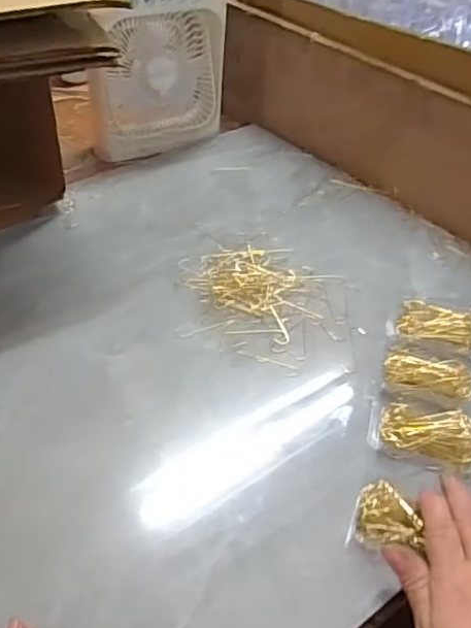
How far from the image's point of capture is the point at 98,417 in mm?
500

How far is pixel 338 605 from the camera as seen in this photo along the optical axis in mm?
399

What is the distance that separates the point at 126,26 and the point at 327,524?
701 mm

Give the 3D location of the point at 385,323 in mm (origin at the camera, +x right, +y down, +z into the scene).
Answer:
(143, 11, 600)

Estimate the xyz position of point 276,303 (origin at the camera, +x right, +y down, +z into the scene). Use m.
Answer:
(0.039, -0.009, 0.618)

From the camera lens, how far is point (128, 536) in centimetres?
42.1

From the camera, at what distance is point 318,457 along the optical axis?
48.1 cm

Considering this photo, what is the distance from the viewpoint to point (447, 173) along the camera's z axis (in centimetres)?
72.9

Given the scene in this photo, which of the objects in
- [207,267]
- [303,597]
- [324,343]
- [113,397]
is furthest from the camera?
[207,267]

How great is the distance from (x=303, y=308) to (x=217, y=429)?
17.8cm

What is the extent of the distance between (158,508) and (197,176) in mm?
510

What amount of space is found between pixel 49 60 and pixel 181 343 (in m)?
0.278

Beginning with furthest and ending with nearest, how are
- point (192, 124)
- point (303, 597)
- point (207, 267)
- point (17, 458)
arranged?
point (192, 124), point (207, 267), point (17, 458), point (303, 597)

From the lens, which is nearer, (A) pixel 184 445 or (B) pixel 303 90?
(A) pixel 184 445

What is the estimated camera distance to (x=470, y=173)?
27.76 inches

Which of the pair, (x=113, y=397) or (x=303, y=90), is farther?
(x=303, y=90)

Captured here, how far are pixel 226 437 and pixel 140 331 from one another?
0.148 meters

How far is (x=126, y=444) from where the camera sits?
0.482m

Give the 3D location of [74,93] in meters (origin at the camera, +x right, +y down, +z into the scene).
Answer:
(-0.282, -0.379, 1.038)

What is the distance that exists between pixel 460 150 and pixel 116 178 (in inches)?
16.70

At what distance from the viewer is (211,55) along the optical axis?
0.869 metres

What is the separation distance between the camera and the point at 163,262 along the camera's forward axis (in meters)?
0.666
